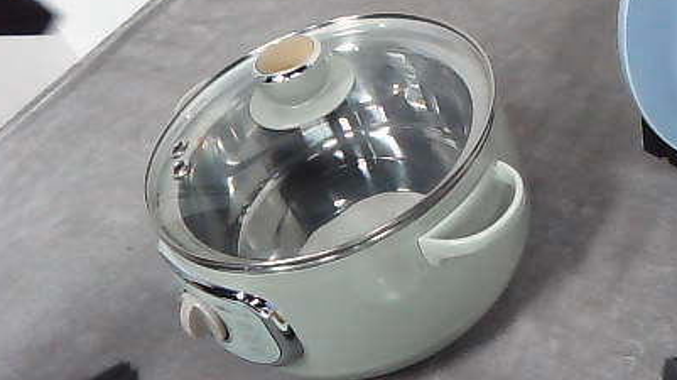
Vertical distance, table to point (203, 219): 103 mm
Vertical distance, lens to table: 428 mm
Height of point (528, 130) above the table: 0 mm
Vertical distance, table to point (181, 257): 128 mm
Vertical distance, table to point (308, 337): 79 mm
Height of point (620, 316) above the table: 0 mm
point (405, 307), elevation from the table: 80 mm
